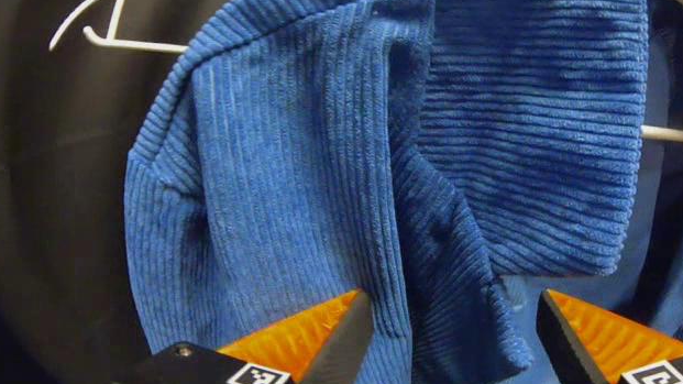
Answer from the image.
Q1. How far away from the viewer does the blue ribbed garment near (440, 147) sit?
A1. 12.8 centimeters

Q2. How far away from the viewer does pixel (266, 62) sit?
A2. 12.2 centimeters

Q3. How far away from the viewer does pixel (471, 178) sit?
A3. 12.5 centimeters

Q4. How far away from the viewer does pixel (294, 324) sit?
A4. 12.2 centimeters

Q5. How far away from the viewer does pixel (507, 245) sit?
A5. 11.7 centimeters

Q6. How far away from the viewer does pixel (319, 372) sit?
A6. 9.4 centimeters

